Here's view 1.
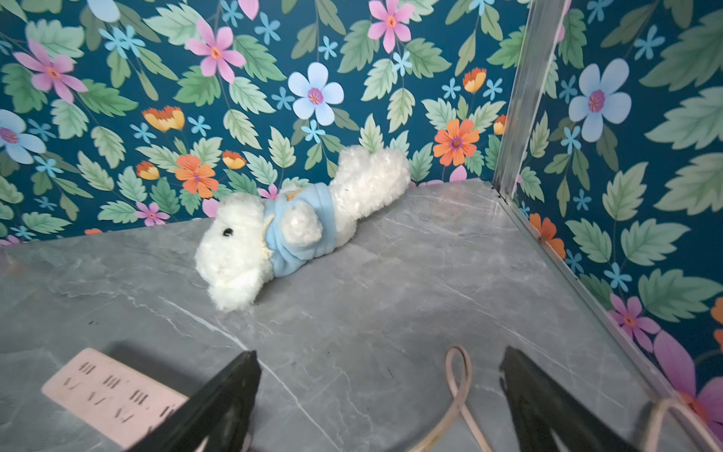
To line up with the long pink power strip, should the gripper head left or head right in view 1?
left
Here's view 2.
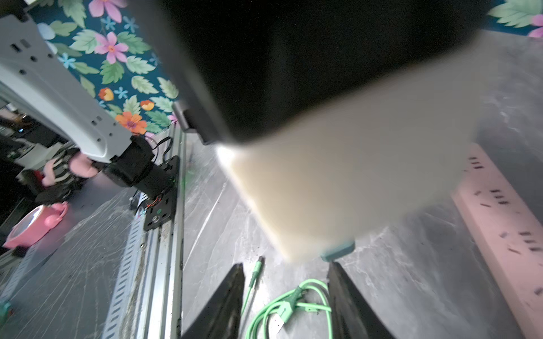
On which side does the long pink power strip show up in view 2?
right
